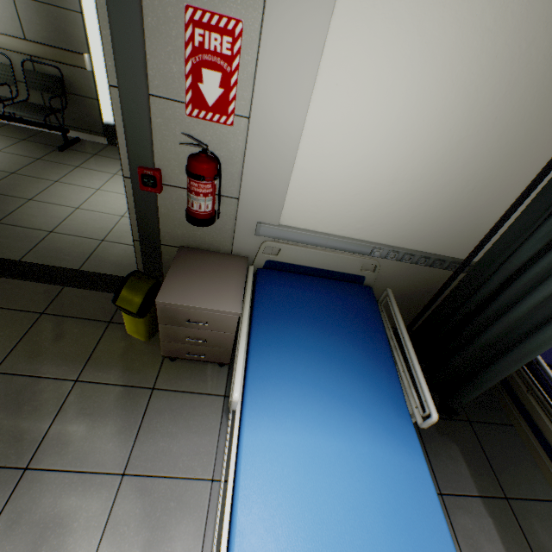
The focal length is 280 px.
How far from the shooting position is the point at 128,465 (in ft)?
5.24

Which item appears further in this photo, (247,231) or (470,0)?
(247,231)

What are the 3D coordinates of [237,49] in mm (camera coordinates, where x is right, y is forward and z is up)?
(-183, 1319, 1082)

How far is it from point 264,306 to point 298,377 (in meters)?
0.51

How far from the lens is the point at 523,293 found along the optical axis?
1.66 metres

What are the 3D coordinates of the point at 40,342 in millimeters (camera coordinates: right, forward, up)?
(-1705, 2002, -485)

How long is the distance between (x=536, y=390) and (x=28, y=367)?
346cm

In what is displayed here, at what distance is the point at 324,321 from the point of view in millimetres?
1896

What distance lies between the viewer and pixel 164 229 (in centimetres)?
200

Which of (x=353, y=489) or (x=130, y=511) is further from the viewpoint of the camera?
(x=130, y=511)

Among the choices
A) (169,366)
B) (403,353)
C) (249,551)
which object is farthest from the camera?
(403,353)

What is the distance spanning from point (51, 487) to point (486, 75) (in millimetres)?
3092

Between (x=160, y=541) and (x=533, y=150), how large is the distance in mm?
2962

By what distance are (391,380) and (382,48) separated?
1.78 metres

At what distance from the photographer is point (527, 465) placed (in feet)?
6.89

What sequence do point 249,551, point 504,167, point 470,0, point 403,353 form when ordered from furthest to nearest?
point 403,353
point 504,167
point 470,0
point 249,551

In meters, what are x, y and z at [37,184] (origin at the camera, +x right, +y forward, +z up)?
(-2.93, 3.40, 1.13)

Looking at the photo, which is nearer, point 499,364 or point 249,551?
point 249,551

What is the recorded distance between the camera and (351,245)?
79.6 inches

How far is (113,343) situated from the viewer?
2111mm

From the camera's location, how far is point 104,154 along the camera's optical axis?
4328 mm

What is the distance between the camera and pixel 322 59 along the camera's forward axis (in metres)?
1.34

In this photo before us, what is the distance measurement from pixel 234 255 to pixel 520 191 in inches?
77.3
